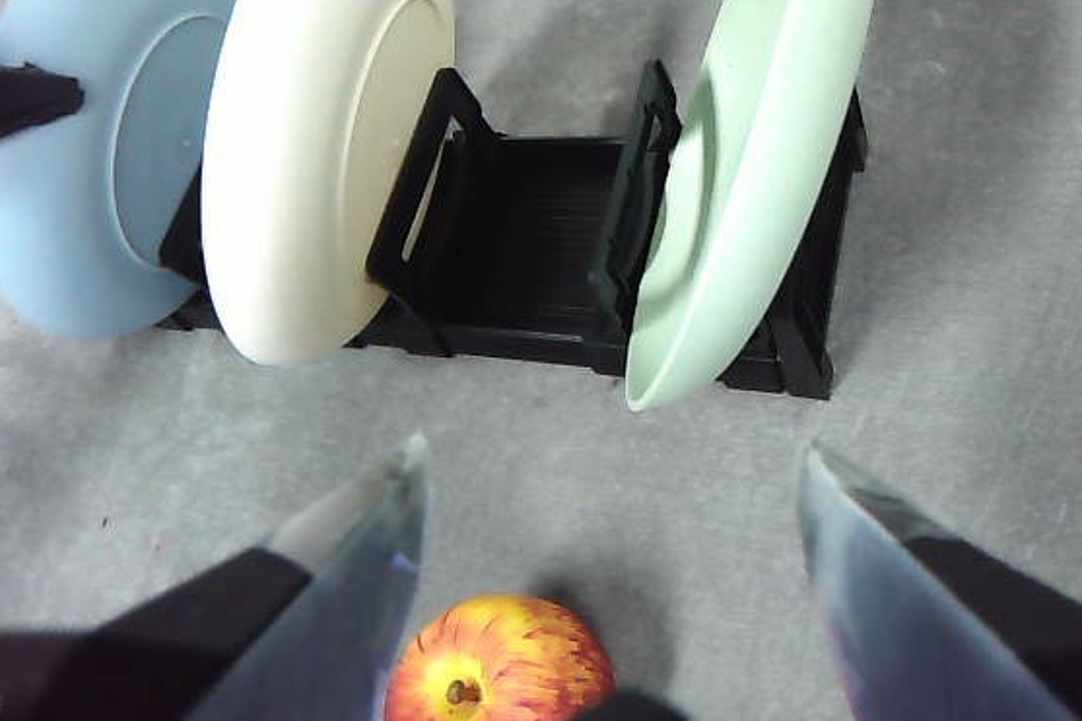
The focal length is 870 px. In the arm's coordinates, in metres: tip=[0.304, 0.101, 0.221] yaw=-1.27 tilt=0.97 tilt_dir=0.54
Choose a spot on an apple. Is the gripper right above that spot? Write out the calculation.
Apple: at (494, 685)
Going straight down, the gripper lands at: (806, 683)
Error right in the picture ≈ -0.088 m
Error up in the picture ≈ -0.006 m
Picture right, in the arm's axes = (cos(yaw), sin(yaw)) = (cos(-1.27), sin(-1.27)) = (0.296, -0.955)
Picture up, in the arm's axes = (-sin(yaw), cos(yaw)) = (0.955, 0.296)
Move = error right · picture right + error up · picture up = -0.088 · (0.296, -0.955) + (-0.006) · (0.955, 0.296) = (-0.032, 0.082) m
Goal = tip + move = (0.304, 0.101) + (-0.032, 0.082) = (0.272, 0.183) m
Distance to move = √((-0.032)² + 0.082²) = 0.088 m
Lined up (within 0.02 m)? 0.088 ≥ 0.02, so no
